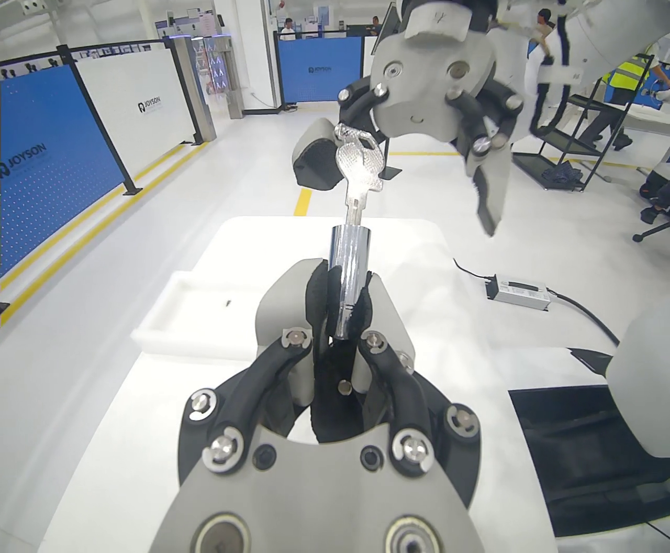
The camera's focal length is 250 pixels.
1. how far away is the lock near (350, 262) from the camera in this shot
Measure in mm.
117 millimetres
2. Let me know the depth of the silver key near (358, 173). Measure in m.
0.127 metres
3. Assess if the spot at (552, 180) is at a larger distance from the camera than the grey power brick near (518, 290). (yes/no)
Yes
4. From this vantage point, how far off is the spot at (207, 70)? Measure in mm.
3774 millimetres
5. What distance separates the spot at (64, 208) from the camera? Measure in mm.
1763 millimetres
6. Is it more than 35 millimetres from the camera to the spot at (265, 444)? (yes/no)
Yes
